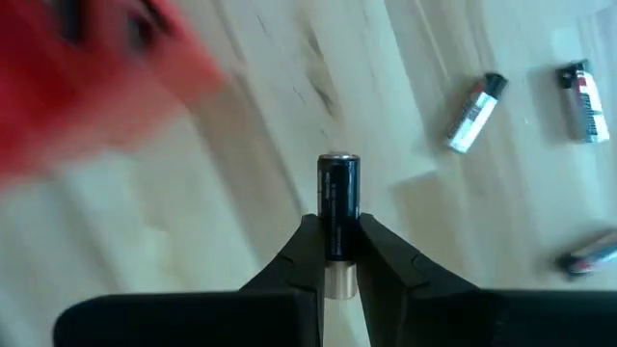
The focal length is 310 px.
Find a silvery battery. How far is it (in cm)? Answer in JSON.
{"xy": [480, 104], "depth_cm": 18.4}
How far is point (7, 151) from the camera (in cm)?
19.3
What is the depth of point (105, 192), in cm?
19.9
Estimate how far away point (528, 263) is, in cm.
21.2
